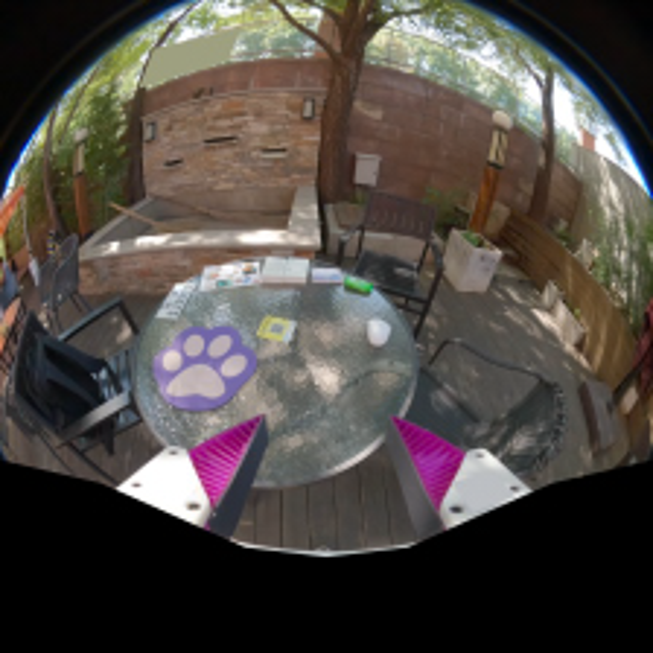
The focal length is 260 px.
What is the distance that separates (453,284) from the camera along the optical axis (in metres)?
2.37

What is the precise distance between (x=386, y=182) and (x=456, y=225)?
123.2 cm

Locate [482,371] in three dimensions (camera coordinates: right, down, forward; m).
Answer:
(1.117, 0.330, 1.566)

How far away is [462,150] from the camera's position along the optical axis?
2.69 metres

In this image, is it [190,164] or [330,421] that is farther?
[190,164]

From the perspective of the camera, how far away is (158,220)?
9.761ft

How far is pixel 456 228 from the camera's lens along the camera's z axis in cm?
329.5

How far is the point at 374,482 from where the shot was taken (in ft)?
3.31

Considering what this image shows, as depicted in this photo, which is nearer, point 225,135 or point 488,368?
point 488,368

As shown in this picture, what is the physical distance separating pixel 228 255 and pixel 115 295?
1323 millimetres

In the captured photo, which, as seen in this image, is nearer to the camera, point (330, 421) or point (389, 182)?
point (330, 421)

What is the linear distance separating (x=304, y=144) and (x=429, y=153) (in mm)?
1782

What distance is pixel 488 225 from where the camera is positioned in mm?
3314

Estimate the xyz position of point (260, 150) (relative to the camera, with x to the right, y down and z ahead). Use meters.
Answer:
(-0.833, -2.218, 2.578)

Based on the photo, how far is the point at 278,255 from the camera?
1654mm

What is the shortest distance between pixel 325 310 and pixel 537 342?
2.41 metres

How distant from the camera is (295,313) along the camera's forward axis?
72.4 cm

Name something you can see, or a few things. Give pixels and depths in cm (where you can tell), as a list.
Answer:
- brick wall (249, 132): 238.0 cm
- round glass table (351, 403)
- mouse (278, 336): 65.1 cm
- purple paw-print mat (202, 365): 55.5 cm
